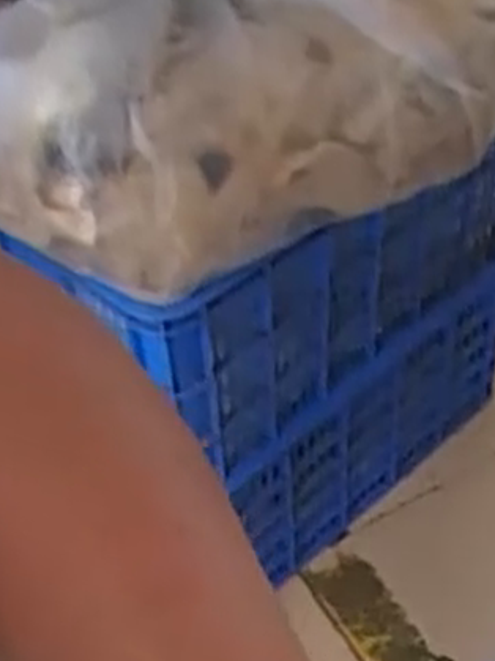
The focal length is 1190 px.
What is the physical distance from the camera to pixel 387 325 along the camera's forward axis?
135.2 cm

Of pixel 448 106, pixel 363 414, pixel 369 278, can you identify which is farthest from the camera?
pixel 363 414

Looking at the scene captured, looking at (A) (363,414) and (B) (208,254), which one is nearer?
(B) (208,254)

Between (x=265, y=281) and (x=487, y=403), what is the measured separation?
70.8 centimetres

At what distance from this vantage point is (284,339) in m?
1.211

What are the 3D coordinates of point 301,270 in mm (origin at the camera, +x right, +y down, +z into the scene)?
(52, -56, 1135)

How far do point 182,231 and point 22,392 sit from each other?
2.259ft

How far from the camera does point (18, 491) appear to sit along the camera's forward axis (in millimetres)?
307

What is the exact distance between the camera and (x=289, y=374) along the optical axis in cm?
126.8

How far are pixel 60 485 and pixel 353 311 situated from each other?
984 mm

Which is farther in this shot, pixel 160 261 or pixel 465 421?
pixel 465 421

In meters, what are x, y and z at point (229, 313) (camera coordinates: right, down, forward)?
(-0.016, -0.015, 1.125)

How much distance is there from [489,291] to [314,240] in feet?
1.547

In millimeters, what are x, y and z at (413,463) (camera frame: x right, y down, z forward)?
(228, 181, 1616)

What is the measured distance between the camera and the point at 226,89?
102.2cm

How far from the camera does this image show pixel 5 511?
1.004 ft

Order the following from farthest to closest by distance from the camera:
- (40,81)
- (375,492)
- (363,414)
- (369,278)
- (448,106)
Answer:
(375,492)
(363,414)
(369,278)
(448,106)
(40,81)

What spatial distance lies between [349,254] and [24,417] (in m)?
0.878

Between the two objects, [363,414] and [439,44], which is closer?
[439,44]

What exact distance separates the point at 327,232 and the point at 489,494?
63.6cm

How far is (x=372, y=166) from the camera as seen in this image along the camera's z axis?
106.1 cm

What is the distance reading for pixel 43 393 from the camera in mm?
328

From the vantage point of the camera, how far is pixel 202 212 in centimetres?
103.0
